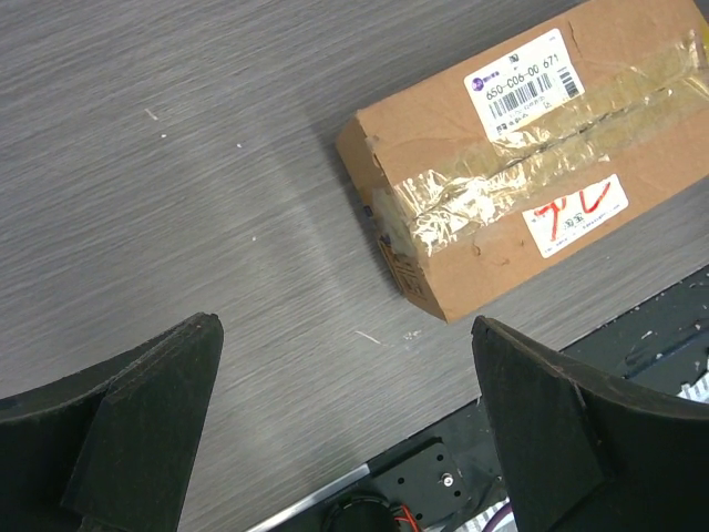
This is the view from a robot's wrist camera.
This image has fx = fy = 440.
How much is the distance from point 659,349 to point 438,96 in inches? Return JSON.
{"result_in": 13.9}
How much is the distance from point 42,266 to point 646,135 in inches? Return JSON.
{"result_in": 17.5}
How much is the distance from point 67,155 to point 78,461 in inches? Return JSON.
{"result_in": 12.5}
From where the camera stands, is point 659,349 or point 78,461 closer? Return JSON.
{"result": "point 78,461"}
For this image, determine the depth of point 42,266. Give it in inches. Return JSON.
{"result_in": 12.6}
Estimate how far from the lens point 646,135 is. Give it in inches. Return JSON.
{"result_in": 11.7}
Find the depth of point 438,96. Give it in inches. Return JSON.
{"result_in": 10.6}
